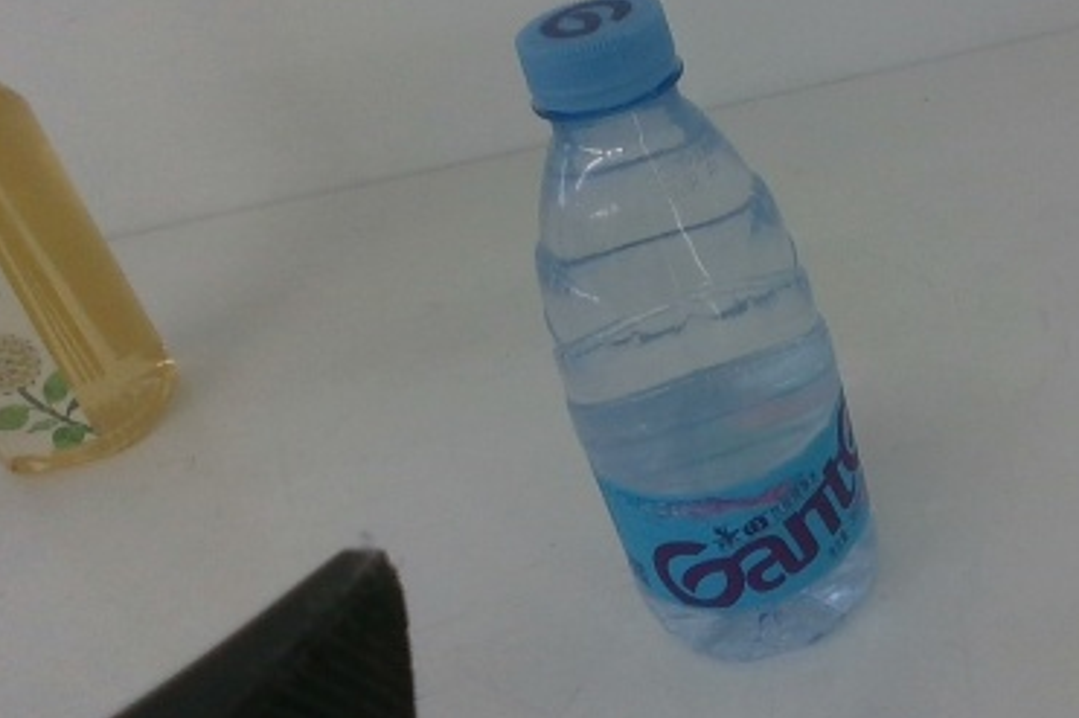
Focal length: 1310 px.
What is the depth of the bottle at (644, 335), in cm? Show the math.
Physical size ~ 6.0 cm
Opposite edges: (556, 359), (809, 292)
Size in the image = sqrt((809 - 556)**2 + (359 - 292)**2) = 262 px
Distance = focal length * physical size / size in the image = 1310 * 6.0 / 262 = 30.0 cm
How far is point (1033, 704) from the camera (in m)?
0.300
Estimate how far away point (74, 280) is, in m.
0.467
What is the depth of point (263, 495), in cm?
44.4
